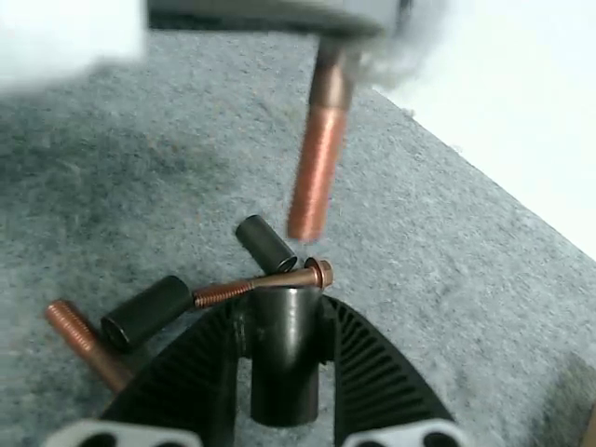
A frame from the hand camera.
Q: What margin of depth does the spot at (x=488, y=263) have over the spot at (x=138, y=388)? In metres, please. Return JSON.
A: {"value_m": 0.24}
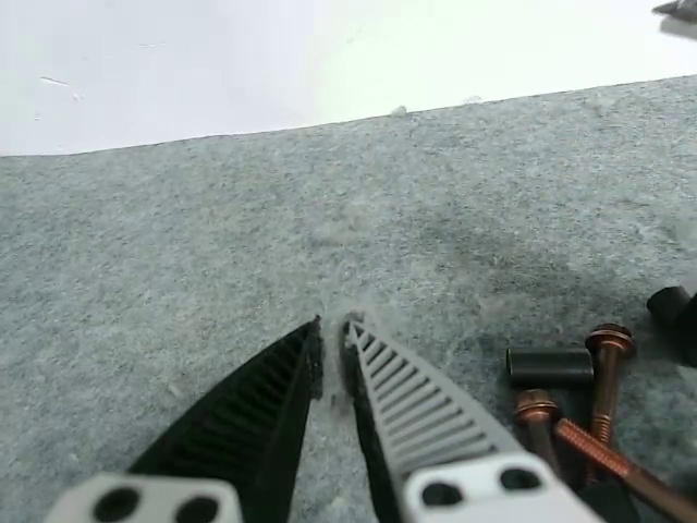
Q: What margin of depth does the spot at (x=630, y=172) have over the spot at (x=453, y=448)? In metres, please. Return JSON.
A: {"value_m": 0.24}
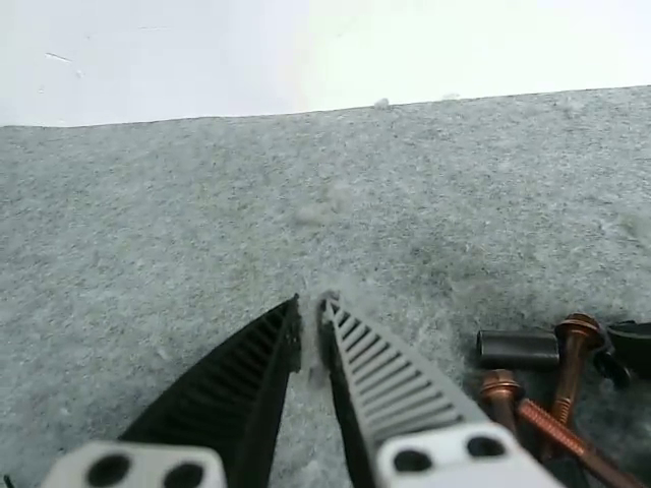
Q: What margin of depth does the spot at (x=81, y=263) have over the spot at (x=93, y=451)? In metres, please. Return JSON.
A: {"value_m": 0.25}
